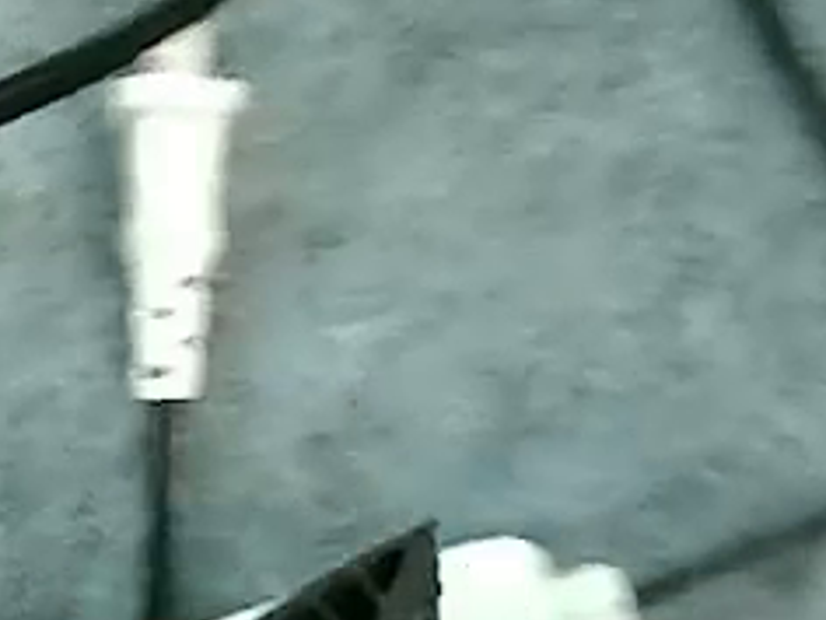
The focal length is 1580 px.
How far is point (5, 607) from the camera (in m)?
0.202
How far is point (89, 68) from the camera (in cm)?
19.2
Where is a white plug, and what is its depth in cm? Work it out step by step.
Pixel: (169, 99)
Opposite edges: (174, 38), (200, 394)
Apparent size = √((200 − 174)² + (394 − 38)²) = 357 px
True size ≈ 4.5 cm
Distance from the camera = focal length × true size ÷ apparent size = 1580 × 4.5 ÷ 357 = 19.9 cm
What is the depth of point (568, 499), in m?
0.193
